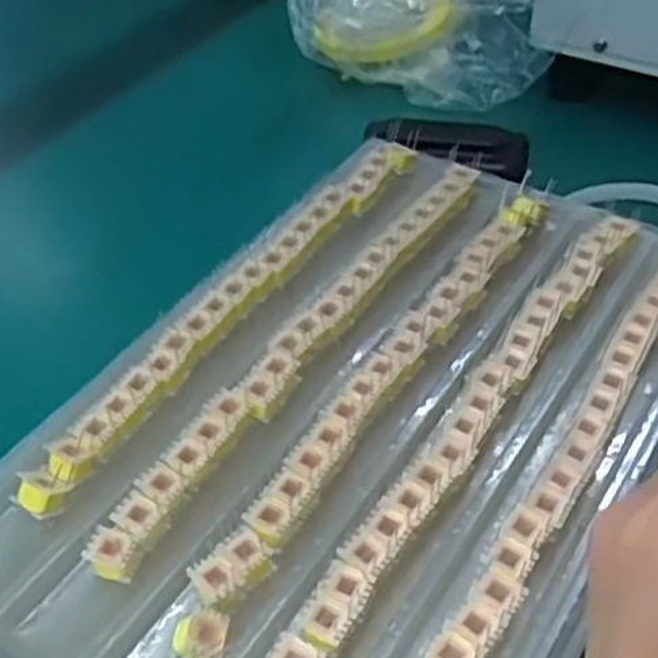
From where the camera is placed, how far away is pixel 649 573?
0.153 m

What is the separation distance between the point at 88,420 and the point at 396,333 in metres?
0.130

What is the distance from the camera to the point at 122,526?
278 mm

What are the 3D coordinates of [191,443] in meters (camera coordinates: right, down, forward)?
(-0.052, 0.044, 0.304)

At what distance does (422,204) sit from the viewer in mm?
412

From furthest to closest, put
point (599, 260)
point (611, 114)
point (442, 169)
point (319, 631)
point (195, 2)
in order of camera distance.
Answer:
point (195, 2) → point (611, 114) → point (442, 169) → point (599, 260) → point (319, 631)

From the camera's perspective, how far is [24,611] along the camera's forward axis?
0.886 feet

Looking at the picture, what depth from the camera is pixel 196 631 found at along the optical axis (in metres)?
0.252

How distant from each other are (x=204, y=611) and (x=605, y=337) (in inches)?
7.80

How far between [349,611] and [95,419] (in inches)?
4.92

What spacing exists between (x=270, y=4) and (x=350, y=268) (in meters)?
0.464

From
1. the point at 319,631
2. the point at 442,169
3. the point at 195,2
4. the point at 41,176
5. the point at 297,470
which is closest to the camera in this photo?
the point at 319,631

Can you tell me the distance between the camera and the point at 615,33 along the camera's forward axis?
0.719 m

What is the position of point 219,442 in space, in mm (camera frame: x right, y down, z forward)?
(-41, 43, 305)

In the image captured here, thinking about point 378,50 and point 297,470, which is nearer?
point 297,470

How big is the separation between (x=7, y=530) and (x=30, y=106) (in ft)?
1.676

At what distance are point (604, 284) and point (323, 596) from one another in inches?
8.05

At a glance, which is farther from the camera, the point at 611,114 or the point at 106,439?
the point at 611,114

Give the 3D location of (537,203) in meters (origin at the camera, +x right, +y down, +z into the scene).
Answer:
(0.100, -0.059, 0.410)

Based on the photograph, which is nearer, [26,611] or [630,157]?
[26,611]

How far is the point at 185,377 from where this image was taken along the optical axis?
344 mm

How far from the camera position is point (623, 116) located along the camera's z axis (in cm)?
57.4

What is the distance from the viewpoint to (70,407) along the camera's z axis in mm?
317
